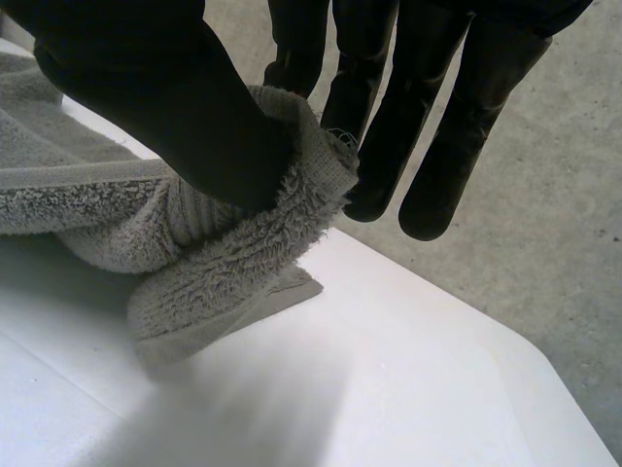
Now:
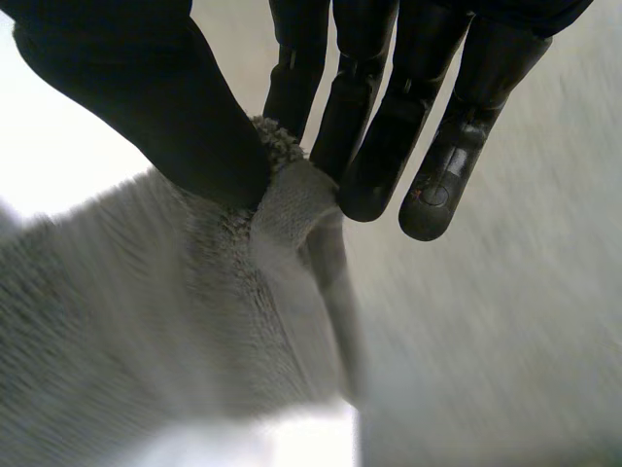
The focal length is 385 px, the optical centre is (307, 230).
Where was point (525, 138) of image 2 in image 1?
[621, 137]
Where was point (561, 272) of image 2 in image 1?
out of view
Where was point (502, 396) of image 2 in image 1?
out of view
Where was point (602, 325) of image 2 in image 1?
out of view
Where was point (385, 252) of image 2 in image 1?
[505, 280]
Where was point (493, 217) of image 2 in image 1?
[610, 220]
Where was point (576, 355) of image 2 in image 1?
out of view
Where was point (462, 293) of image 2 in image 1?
[600, 304]
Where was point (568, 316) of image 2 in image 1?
out of view
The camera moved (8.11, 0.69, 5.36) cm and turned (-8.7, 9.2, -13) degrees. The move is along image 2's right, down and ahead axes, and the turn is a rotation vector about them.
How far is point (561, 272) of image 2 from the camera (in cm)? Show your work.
Match in image 1: out of view, so can't triangulate
Estimated depth ≈ 60.6 cm
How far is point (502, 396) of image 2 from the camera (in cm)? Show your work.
Match in image 1: out of view, so can't triangulate
Estimated depth ≈ 68.3 cm
